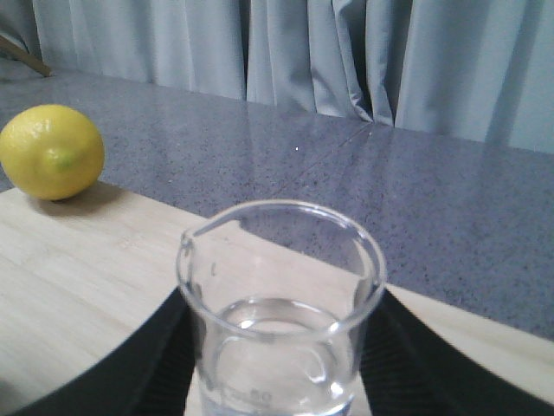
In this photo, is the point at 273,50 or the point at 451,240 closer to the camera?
the point at 451,240

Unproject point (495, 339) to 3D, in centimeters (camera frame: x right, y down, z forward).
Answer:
(9.7, 6.3, 19.3)

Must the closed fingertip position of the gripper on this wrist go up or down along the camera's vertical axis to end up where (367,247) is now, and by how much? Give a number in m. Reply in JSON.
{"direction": "up", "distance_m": 0.019}

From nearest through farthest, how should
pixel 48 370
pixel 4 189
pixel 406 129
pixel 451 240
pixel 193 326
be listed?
pixel 193 326
pixel 48 370
pixel 451 240
pixel 4 189
pixel 406 129

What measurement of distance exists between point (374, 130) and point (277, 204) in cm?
42.8

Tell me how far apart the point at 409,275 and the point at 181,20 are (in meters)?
0.568

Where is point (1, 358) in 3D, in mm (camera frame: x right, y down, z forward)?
(-119, 68, 182)

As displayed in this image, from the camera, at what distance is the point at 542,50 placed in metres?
0.458

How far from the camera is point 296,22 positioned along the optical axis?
55.5 centimetres

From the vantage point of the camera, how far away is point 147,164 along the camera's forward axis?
419 mm

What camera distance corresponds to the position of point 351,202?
13.94 inches

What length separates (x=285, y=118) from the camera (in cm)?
56.4

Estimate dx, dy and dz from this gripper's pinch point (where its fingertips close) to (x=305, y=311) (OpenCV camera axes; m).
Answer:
(0.007, 0.004, 0.017)

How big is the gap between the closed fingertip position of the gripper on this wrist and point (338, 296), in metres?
0.019

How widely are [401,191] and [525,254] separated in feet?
0.368

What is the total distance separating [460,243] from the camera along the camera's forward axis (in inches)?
11.76

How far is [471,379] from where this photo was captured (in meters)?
0.073

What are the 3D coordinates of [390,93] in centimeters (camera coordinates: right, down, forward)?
(13.7, -13.1, 52.5)

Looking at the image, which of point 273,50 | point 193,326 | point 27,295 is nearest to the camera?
point 193,326

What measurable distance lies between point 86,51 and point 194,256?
79.8 cm

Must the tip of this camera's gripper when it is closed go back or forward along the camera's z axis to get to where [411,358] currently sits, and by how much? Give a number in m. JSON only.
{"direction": "back", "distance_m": 0.038}

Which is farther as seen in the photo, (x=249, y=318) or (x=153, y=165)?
(x=153, y=165)

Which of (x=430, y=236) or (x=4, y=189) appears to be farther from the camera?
(x=4, y=189)

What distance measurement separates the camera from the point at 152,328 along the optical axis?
8.9 centimetres

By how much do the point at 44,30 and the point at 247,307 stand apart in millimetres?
883

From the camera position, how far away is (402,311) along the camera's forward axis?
0.098 m

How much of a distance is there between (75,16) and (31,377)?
747mm
